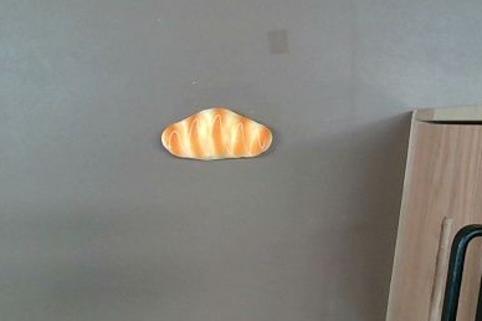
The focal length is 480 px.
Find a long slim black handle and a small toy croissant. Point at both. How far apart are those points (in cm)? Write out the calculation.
Long slim black handle: pixel (478, 291), depth ≈ 39.9 cm
Small toy croissant: pixel (216, 134), depth ≈ 58.3 cm
Gap across the image ≈ 27.4 cm
Depth gap = 58.3 − 39.9 = 18.4 cm
Distance = √(gap across the image² + depth gap²) = √(27.4² + 18.4²) = 33.0 cm
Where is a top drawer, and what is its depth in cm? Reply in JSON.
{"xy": [463, 229], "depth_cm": 36.3}
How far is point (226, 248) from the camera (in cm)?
63.1
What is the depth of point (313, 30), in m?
0.609
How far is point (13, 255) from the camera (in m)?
0.636
